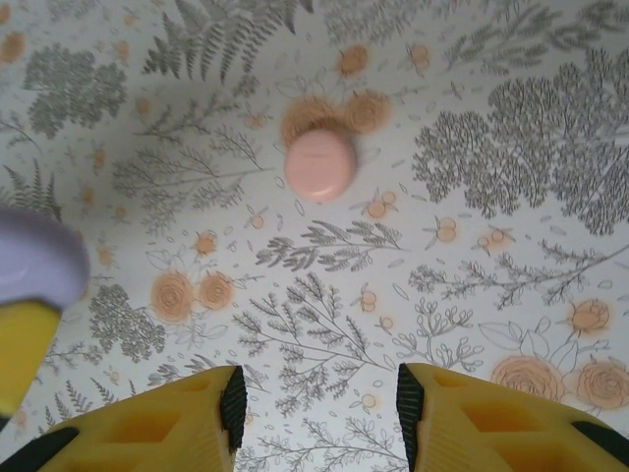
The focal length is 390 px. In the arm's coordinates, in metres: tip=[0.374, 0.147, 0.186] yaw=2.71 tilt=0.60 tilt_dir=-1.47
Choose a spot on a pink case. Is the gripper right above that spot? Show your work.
Pink case: at (321, 163)
Where the gripper would land: (404, 306)
Error right in the picture ≈ -0.048 m
Error up in the picture ≈ 0.095 m
Picture right, in the arm's axes = (cos(yaw), sin(yaw)) = (cos(2.71), sin(2.71)) = (-0.908, 0.418)
Picture up, in the arm's axes = (-sin(yaw), cos(yaw)) = (-0.418, -0.908)
Move = error right × picture right + error up × picture up = -0.048 × (-0.908, 0.418) + 0.095 × (-0.418, -0.908) = (0.004, -0.106) m
New position = tip + move = (0.374, 0.147) + (0.004, -0.106) = (0.378, 0.041) m
Length of the move = √(0.004² + (-0.106)²) = 0.106 m
Lined up (within 0.02 m)? 0.106 ≥ 0.02, so no
